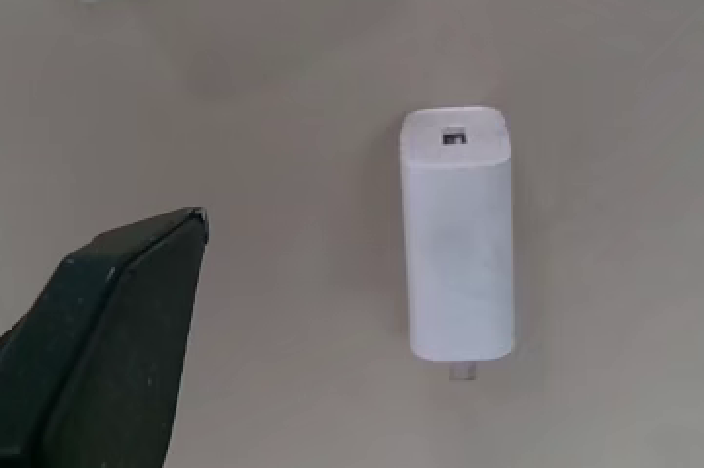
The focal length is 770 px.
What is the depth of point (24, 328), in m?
0.07
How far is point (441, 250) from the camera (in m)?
0.15
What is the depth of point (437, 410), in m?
0.21
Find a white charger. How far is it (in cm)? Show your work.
Location: (453, 149)
Opposite edges: (406, 244), (512, 242)
Apparent span = √((512 - 406)² + (244 - 242)²) = 106 px
Real span ≈ 2.1 cm
Depth = focal length · real span / apparent span = 770 · 2.1 / 106 = 15.3 cm
